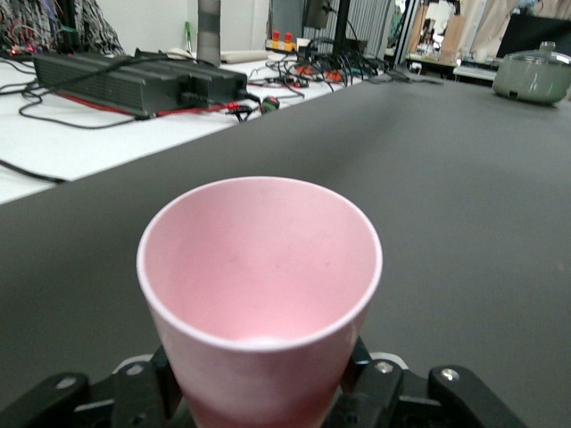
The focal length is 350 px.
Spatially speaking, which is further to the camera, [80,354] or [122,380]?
[80,354]

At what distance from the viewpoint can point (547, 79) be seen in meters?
1.20

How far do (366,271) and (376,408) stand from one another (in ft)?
0.13

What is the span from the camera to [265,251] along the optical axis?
142 mm

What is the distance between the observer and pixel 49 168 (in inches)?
13.97

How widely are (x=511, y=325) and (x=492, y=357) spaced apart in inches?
1.53

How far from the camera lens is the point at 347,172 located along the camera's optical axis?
42.6cm

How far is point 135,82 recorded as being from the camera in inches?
20.02

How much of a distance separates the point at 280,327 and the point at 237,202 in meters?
0.07

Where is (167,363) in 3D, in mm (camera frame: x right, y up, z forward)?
(-43, -52, 122)

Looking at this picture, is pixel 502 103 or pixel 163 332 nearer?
pixel 163 332

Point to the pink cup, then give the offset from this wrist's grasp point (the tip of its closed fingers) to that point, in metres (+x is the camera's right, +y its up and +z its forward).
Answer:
(259, 294), offset (-0.003, 0.028, -0.010)

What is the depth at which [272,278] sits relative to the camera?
0.15 metres

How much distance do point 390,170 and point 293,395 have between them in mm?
399

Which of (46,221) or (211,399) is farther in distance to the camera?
(46,221)

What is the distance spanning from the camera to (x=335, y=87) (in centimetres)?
102.2

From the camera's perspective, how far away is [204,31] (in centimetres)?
107.0

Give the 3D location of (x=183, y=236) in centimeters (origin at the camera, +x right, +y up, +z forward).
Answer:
(-3.6, -0.6, 11.7)
